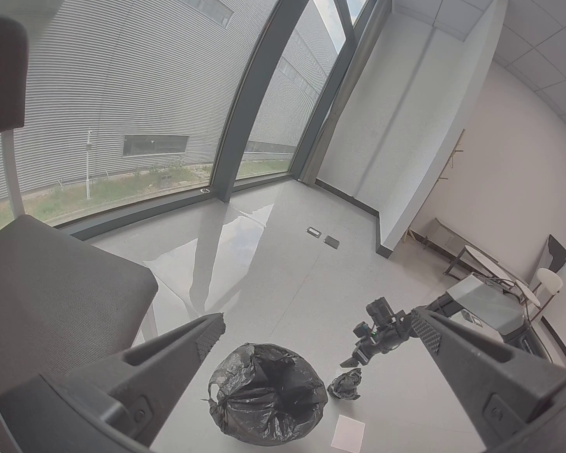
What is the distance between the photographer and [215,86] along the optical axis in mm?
1043

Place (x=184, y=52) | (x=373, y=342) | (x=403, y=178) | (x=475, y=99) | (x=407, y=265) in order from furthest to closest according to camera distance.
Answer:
(x=403, y=178), (x=407, y=265), (x=475, y=99), (x=184, y=52), (x=373, y=342)

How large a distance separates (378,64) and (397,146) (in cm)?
118.5

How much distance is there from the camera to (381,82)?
2135 millimetres

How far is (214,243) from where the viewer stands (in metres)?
1.113

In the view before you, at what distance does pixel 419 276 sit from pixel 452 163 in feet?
5.496

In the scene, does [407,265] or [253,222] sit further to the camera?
[407,265]

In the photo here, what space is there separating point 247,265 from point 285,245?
362 mm

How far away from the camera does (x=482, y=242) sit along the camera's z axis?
84.24 inches

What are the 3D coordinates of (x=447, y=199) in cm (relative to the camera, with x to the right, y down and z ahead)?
(224.8, -35.3, 222.6)

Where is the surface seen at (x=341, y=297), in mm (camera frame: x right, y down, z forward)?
(326, 406, 1092)

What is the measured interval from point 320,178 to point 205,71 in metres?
2.281

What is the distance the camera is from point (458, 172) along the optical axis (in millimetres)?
2045

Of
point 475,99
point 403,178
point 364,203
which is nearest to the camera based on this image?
point 475,99

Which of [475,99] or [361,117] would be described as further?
[361,117]

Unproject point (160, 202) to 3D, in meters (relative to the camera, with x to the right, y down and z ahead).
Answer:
(-0.720, -0.131, 1.106)

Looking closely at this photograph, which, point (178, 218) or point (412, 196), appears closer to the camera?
point (178, 218)

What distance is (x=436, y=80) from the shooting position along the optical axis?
1.769m

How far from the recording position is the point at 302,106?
2.071 meters

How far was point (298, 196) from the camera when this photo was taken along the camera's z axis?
2.257 m

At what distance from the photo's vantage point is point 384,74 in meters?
2.075

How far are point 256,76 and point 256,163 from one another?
0.898 m

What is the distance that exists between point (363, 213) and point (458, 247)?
1.477 m
